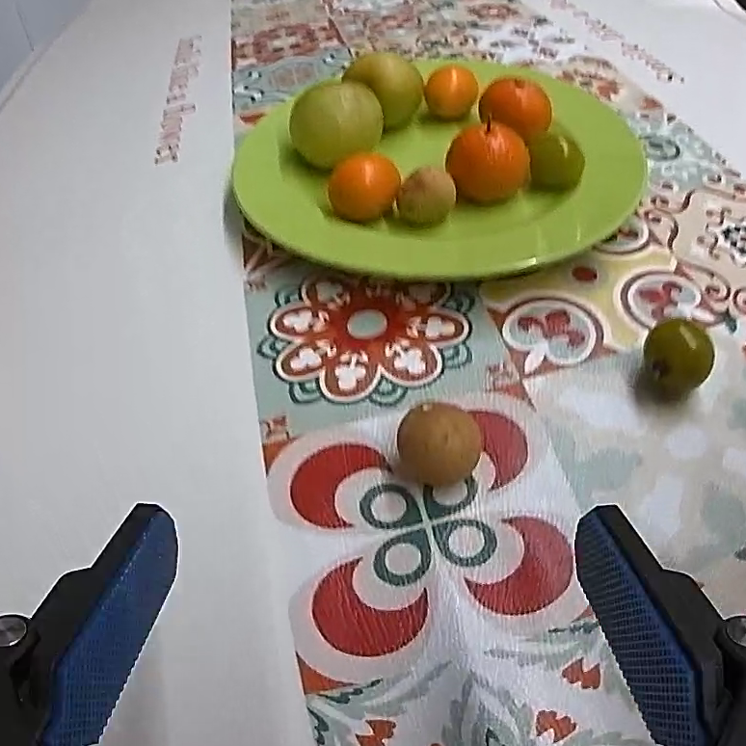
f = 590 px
open gripper how much for the small brown fruit seen at <439, 437>?
a: 3 centimetres
b: 1 centimetre
a
Give an estimate of the distance between the green plate seen at <540, 227> and the small brown fruit seen at <439, 437>.
a: 6 centimetres
b: 3 centimetres
c: 12 centimetres
d: 24 centimetres
c
Which lies at a shorter distance from the camera: the green plate seen at <540, 227> or the small brown fruit seen at <439, 437>?
a: the small brown fruit
b: the green plate
a
